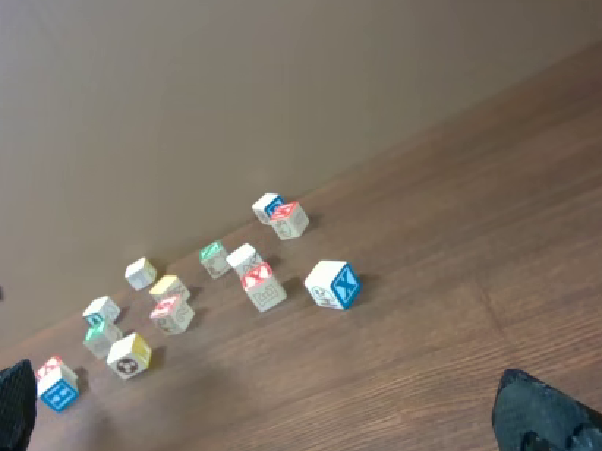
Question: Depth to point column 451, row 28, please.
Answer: 555 mm.

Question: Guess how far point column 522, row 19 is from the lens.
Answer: 557 mm.

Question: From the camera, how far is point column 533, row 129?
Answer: 486 mm.

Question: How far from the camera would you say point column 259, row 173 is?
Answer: 622 mm.

